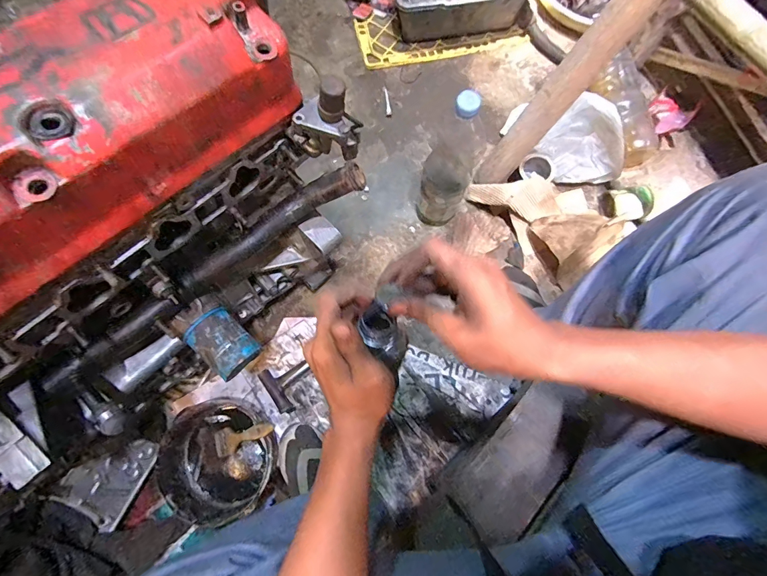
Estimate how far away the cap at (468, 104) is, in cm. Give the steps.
Opposite edges: (468, 88), (468, 119)
True size parallel to the image plane ≈ 4.0 cm
Apparent size = 119 − 88 = 31 px
Focal length ≈ 380 px
Distance = focal length × true size ÷ apparent size = 380 × 4.0 ÷ 31 = 49.0 cm
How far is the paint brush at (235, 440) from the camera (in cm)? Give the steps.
Opposite edges: (216, 453), (272, 425)
True size parallel to the image plane ≈ 10.9 cm
Apparent size = √((272 − 216)² + (453 − 425)²) = 63 px
Distance = focal length × true size ÷ apparent size = 380 × 10.9 ÷ 63 = 65.7 cm
